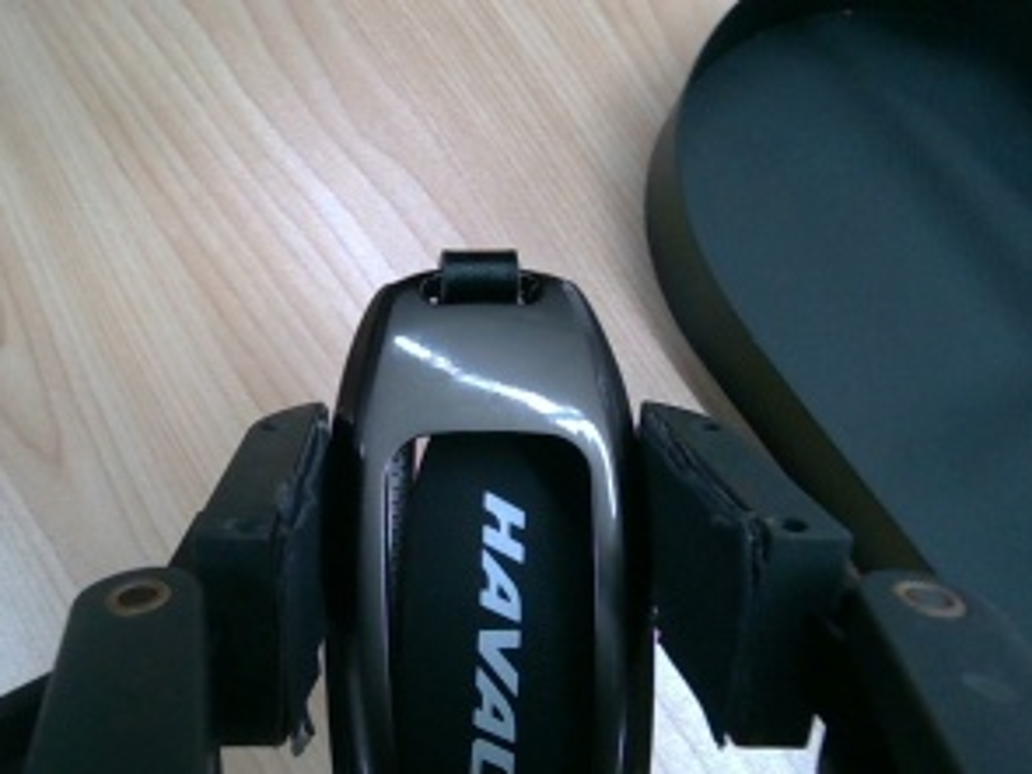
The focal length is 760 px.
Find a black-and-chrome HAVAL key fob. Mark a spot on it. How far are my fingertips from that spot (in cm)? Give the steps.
Where the fingertips would meet: at (478, 464), depth ≈ 11.2 cm
Black-and-chrome HAVAL key fob: at (488, 639), depth ≈ 8.5 cm
Forward = object depth - fingertip depth = 8.5 - 11.2 = -2.7 cm
Right of the fingertips ≈ -0.1 cm
Down from the fingertips ≈ 1.8 cm
Distance = √(forward² + right² + down²) = √((-2.7)² + (-0.1)² + 1.8²) = 3.2 cm
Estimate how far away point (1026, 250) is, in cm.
22.3
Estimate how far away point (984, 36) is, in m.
0.237
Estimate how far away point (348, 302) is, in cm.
21.8
